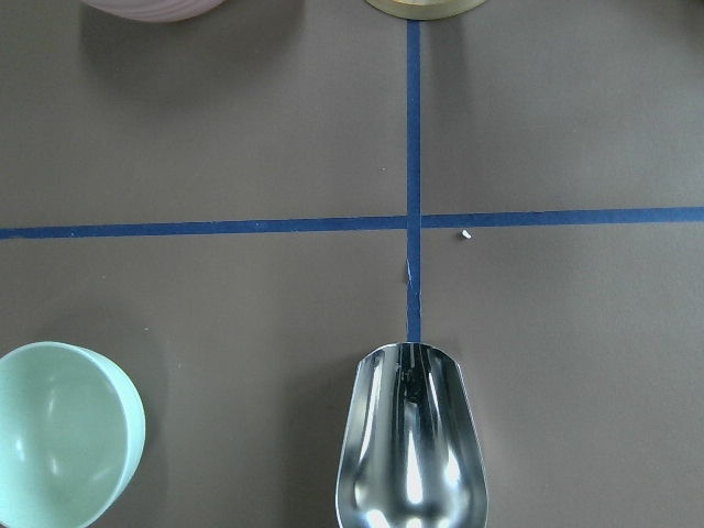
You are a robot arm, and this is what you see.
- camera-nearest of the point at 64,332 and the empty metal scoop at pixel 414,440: The empty metal scoop at pixel 414,440.
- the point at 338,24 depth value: 404mm.
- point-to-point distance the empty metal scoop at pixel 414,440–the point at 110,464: 237mm.
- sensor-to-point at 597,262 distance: 355mm.
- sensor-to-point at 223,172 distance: 410mm.
